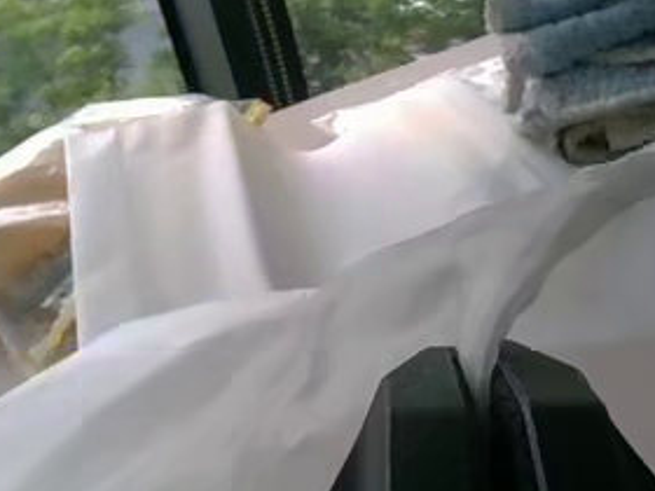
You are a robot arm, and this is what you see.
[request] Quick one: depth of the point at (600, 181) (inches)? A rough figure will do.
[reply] Depth: 4 inches.
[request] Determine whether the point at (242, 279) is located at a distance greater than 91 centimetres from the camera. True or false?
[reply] false
